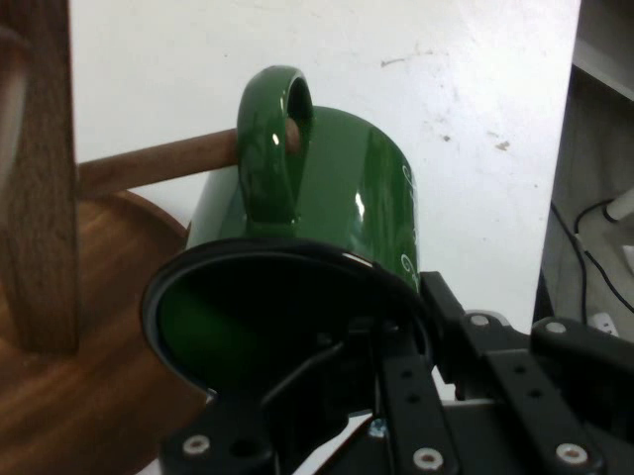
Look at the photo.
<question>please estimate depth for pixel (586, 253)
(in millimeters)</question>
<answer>1201 mm</answer>
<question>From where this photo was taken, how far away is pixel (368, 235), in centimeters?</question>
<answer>16.2 cm</answer>
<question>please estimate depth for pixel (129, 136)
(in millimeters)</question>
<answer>336 mm</answer>
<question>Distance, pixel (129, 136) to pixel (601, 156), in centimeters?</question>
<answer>126.0 cm</answer>
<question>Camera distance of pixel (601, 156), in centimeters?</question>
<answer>134.9 cm</answer>
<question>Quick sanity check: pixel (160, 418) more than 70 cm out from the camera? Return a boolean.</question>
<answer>false</answer>
